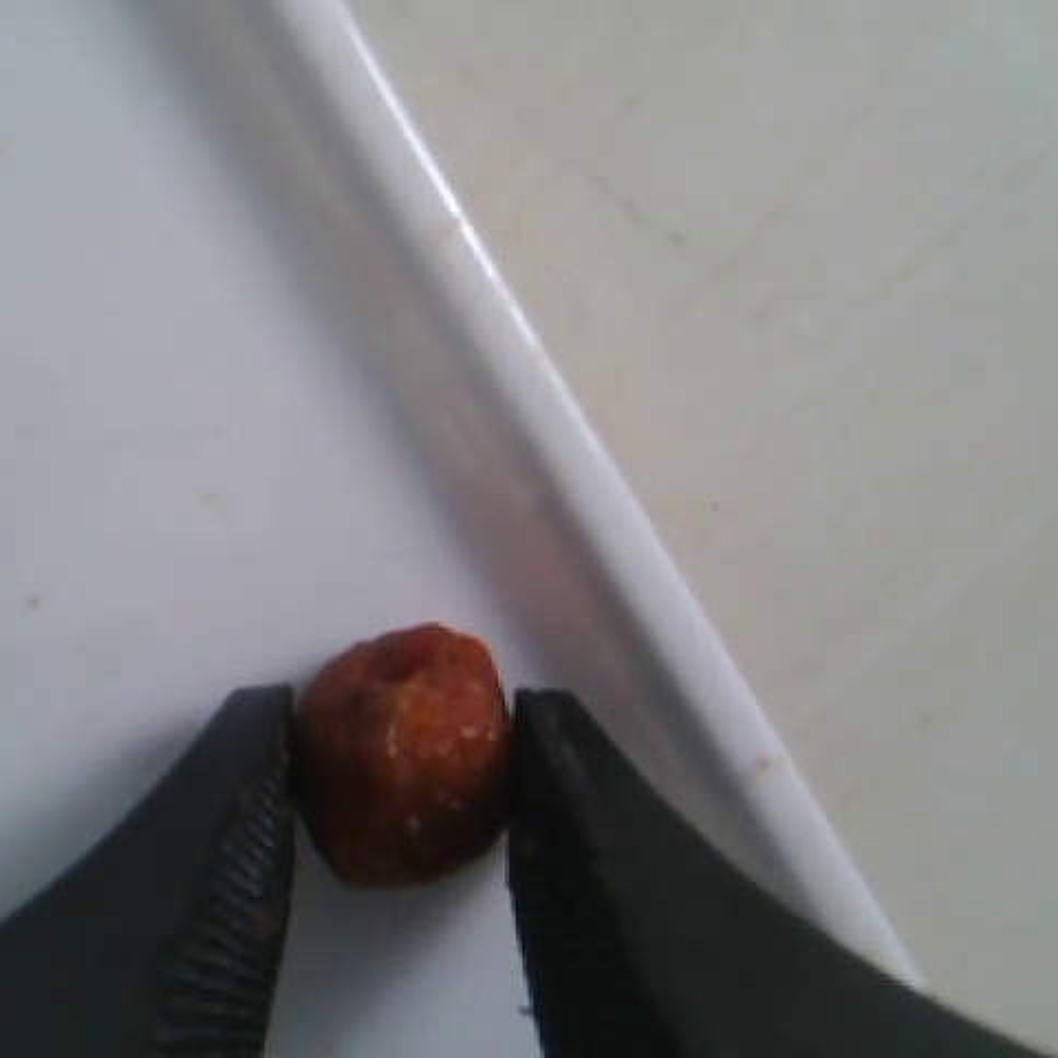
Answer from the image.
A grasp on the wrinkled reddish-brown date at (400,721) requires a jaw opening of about 21 millimeters.
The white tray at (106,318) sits 118 millimeters from the camera.
